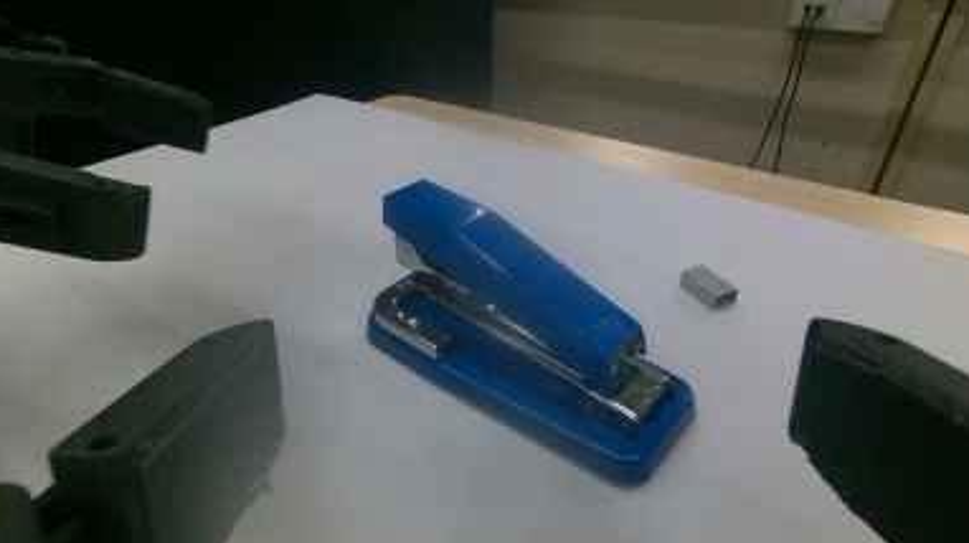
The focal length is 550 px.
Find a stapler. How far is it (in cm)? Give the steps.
Location: (493, 320)
Endpoints: (399, 258), (680, 430)
Apparent size = √((680 - 399)² + (430 - 258)²) = 329 px
Actual size ≈ 12.7 cm
Depth = focal length · actual size / apparent size = 550 · 12.7 / 329 = 21.2 cm
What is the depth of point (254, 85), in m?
0.851
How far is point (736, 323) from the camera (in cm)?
23.8
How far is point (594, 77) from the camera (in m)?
1.469
